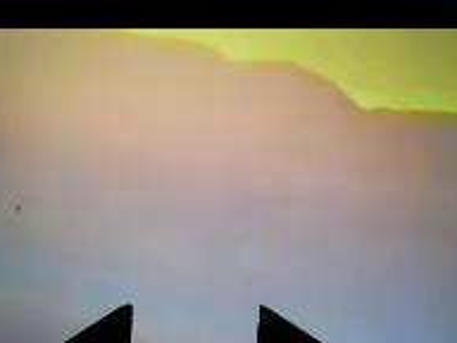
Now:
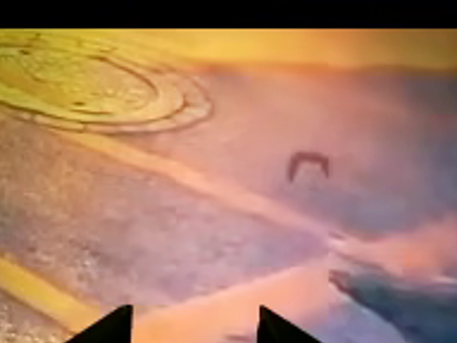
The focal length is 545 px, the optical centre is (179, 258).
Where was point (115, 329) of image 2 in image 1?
on the gripper
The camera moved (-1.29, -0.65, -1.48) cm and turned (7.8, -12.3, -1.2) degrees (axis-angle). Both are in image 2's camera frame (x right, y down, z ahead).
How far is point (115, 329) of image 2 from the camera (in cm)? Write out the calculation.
Same point in image 1: it moves with the camera, so can't triangulate
Depth by eye ≈ 14.4 cm
